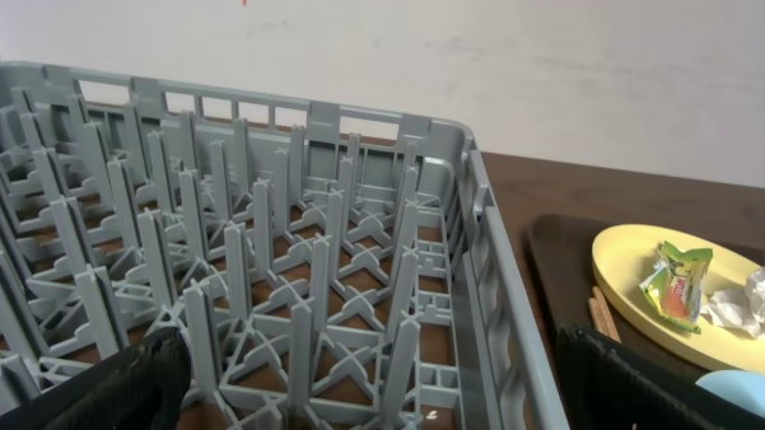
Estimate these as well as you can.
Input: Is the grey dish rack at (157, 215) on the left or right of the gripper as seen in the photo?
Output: Easy: left.
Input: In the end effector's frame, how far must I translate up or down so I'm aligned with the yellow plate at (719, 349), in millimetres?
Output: The up/down offset of the yellow plate at (719, 349) from the tool axis, in the tool frame, is 177 mm down.
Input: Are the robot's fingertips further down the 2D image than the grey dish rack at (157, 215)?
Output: Yes.
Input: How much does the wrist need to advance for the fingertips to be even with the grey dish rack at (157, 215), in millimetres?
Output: 154 mm ahead.
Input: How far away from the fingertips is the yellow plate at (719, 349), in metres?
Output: 0.371 m from the fingertips.
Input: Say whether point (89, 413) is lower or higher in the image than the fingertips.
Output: Point (89, 413) is lower in the image.
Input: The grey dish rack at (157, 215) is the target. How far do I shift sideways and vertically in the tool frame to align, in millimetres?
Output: Go 132 mm to the left and 48 mm down.
